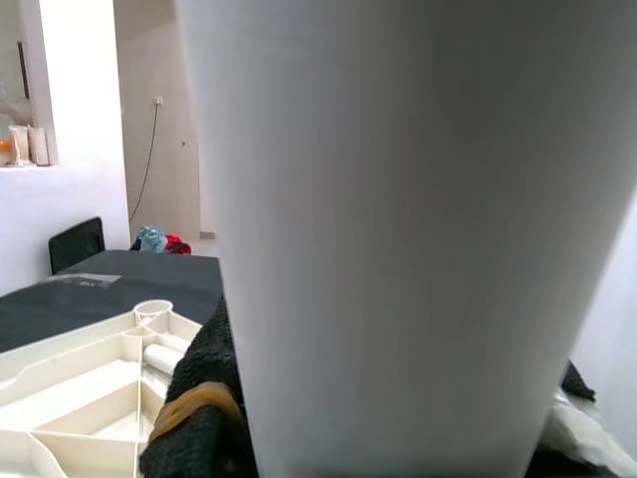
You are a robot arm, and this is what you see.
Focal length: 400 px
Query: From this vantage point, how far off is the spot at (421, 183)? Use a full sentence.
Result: From where the picture was taken, the spot at (421, 183) is about 45 millimeters away.
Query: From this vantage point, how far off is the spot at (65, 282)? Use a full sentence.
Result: From where the picture was taken, the spot at (65, 282) is about 763 millimeters away.
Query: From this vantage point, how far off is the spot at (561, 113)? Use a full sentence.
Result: From where the picture was taken, the spot at (561, 113) is about 42 millimeters away.
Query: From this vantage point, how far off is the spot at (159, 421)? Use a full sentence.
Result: From where the picture was taken, the spot at (159, 421) is about 65 millimeters away.
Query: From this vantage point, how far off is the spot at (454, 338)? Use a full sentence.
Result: From where the picture was taken, the spot at (454, 338) is about 53 millimeters away.
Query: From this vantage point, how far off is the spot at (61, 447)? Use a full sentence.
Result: From where the picture was taken, the spot at (61, 447) is about 329 millimeters away.
